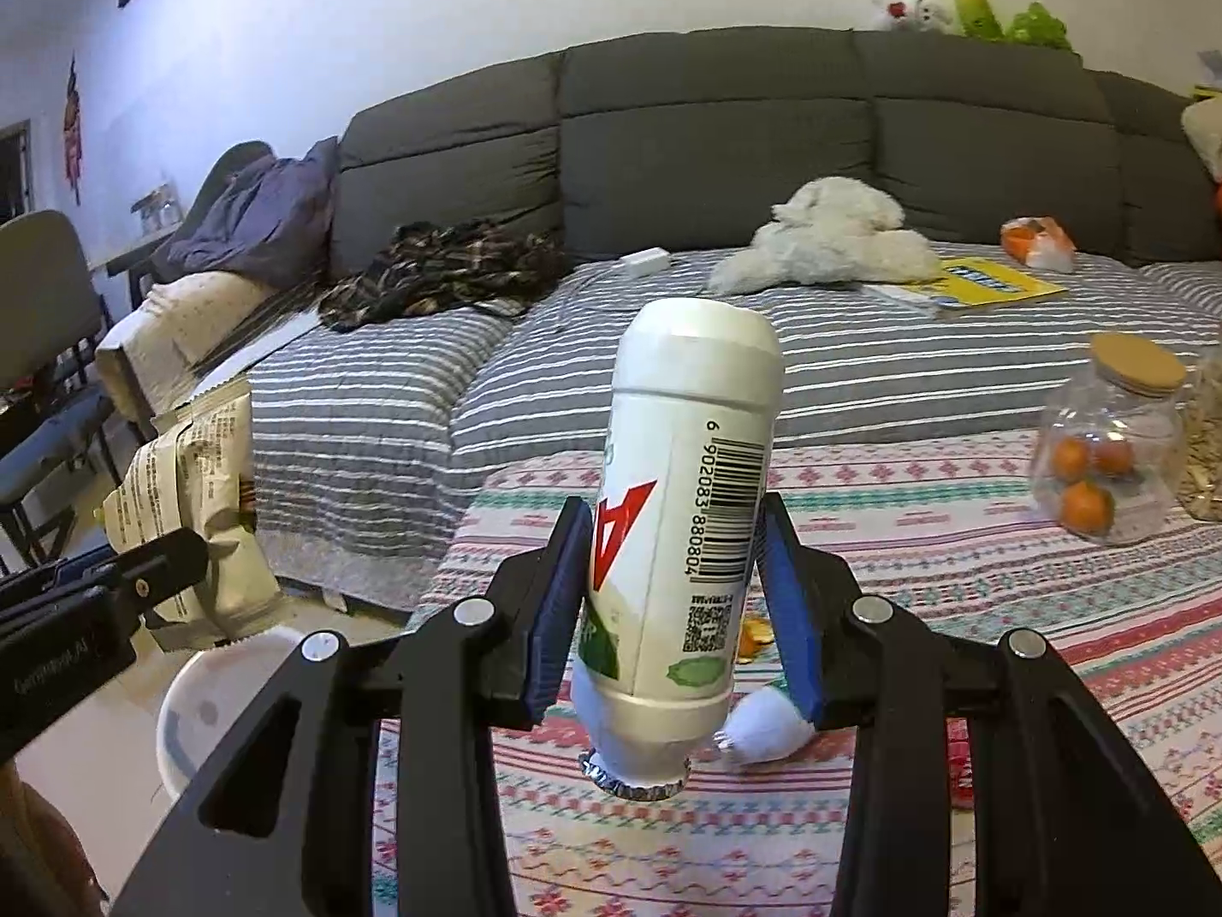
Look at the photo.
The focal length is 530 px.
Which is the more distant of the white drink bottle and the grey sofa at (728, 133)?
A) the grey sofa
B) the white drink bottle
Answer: A)
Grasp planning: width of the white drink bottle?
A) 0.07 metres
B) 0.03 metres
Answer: B)
